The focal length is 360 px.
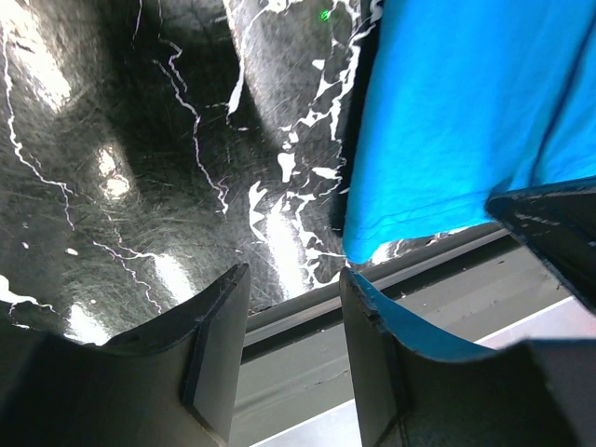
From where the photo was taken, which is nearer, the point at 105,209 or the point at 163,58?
the point at 163,58

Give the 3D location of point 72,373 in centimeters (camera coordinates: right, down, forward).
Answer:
(-2.5, 1.6, 4.0)

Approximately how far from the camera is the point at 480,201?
20.5 cm

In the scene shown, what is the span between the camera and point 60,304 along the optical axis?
157mm

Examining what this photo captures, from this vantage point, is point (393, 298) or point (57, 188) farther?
point (393, 298)

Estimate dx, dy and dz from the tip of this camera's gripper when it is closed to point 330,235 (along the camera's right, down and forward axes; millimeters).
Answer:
(18, -15, 41)

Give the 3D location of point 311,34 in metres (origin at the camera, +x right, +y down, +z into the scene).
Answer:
(0.004, -0.067, 0.126)

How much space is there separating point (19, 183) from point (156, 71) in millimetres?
61

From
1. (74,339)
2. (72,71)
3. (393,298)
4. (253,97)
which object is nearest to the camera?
(72,71)

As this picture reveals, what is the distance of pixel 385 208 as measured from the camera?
0.577 ft

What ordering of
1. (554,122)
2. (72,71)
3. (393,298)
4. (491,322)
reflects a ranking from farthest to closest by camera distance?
(491,322), (393,298), (554,122), (72,71)

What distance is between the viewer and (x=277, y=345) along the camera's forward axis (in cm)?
23.8

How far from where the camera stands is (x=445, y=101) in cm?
15.5

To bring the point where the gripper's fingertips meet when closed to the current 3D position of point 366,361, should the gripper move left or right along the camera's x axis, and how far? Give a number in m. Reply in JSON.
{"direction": "right", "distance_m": 0.020}

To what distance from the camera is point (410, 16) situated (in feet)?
0.418

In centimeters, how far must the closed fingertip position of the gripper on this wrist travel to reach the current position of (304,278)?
5.6

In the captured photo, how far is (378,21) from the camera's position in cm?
13.1

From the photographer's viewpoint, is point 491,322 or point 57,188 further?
point 491,322

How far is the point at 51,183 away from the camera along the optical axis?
12.5cm

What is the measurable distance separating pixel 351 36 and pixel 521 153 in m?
0.123

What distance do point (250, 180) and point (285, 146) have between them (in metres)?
0.020

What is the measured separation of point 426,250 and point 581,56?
12.6cm

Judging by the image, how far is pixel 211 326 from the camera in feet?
0.282

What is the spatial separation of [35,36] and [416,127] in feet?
0.447

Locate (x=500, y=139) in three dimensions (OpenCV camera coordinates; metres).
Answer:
(0.101, -0.044, 0.181)

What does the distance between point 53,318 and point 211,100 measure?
121 mm

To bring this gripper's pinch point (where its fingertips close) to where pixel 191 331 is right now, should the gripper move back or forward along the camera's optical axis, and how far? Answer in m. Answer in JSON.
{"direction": "back", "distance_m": 0.071}
